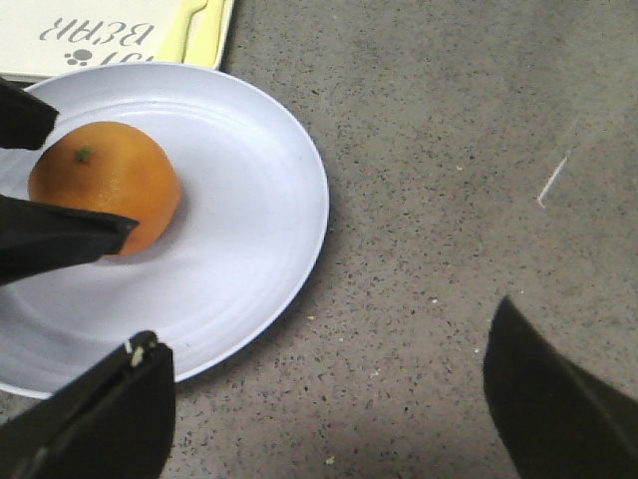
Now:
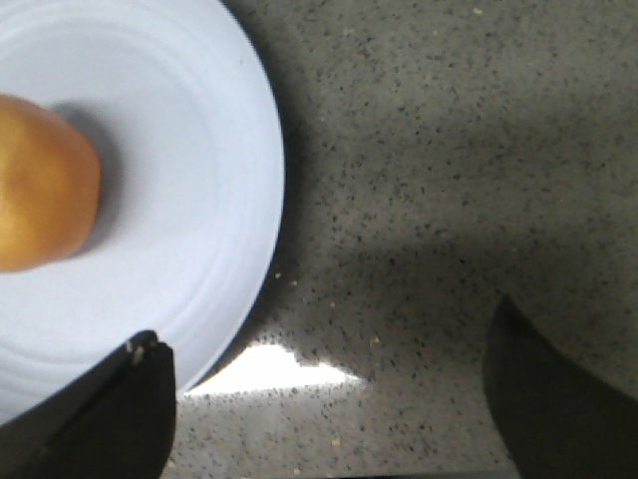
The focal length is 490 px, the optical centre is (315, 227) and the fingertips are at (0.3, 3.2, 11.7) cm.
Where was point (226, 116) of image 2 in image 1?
[280, 191]
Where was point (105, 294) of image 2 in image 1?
[145, 298]
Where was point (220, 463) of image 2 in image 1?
[210, 471]
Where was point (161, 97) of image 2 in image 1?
[233, 171]
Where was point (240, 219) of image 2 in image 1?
[278, 257]
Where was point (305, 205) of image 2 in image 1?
[328, 263]
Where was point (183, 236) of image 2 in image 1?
[226, 266]
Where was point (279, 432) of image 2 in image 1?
[276, 446]
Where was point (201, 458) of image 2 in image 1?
[192, 464]
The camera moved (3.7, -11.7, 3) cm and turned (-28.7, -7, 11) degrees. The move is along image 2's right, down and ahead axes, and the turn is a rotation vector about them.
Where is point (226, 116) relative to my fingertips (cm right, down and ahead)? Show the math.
In image 1: (280, 191)
Lens distortion: small
Without the rotation = (280, 191) rotated by (28.7, 7, -11) degrees = (306, -85)
Shift in y = -85 - 116 = -201 px
Pixels from centre = -85 - 227 = -312 px
Depth = (focal length * move down - pixels from centre * move ahead) / shift = (490 * (-11.7) - (-312) * 3) / (-201) = (-5733 - (-936)) / (-201) = -4797 / (-201) = 23.9 cm
Right of the camera = (x - centre x) * depth / focal length = (226 - 315) * 23.9 / 490 = -4.3 cm
Down from the camera = (y - centre y) * depth / focal length = (116 - 227) * 23.9 / 490 = -5.4 cm
Offset = (right, down, depth) - fingertips = (-4.3, -5.4, 23.9) - (0.3, 3.2, 11.7) = (-4.6, -8.6, 12.2) cm
Between the fingers? no
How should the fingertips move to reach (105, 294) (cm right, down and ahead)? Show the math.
In image 1: (145, 298)
Lens distortion: small
Without the rotation = (145, 298) rotated by (28.7, 7, -11) degrees = (198, 74)
Shift in y = 74 - 294 = -220 px
Pixels from centre = 74 - 227 = -153 px
Depth = (focal length * move down - pixels from centre * move ahead) / shift = (490 * (-11.7) - (-153) * 3) / (-220) = (-5733 - (-459)) / (-220) = -5274 / (-220) = 24.0 cm
Right of the camera = (x - centre x) * depth / focal length = (105 - 315) * 24.0 / 490 = -10.3 cm
Down from the camera = (y - centre y) * depth / focal length = (294 - 227) * 24.0 / 490 = 3.3 cm
Offset = (right, down, depth) - fingertips = (-10.3, 3.3, 24.0) - (0.3, 3.2, 11.7) = (-10.6, 0.1, 12.3) cm
Between the fingers? no
